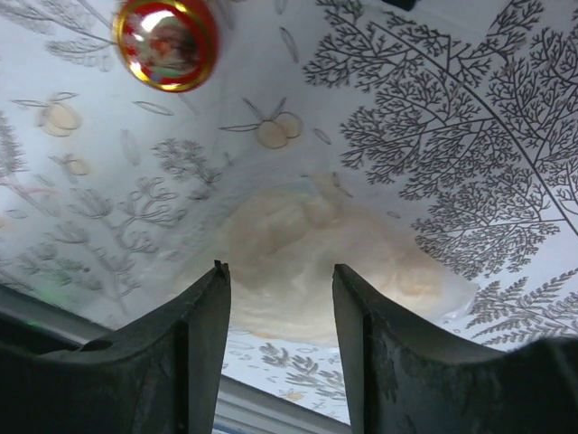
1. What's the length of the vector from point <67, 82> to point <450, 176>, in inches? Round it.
5 in
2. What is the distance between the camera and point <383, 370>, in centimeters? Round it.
7 cm
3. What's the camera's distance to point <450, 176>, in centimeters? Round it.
14 cm
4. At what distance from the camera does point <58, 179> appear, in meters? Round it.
0.14 m
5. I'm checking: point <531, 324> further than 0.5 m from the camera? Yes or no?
no
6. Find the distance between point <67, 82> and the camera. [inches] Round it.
4 in
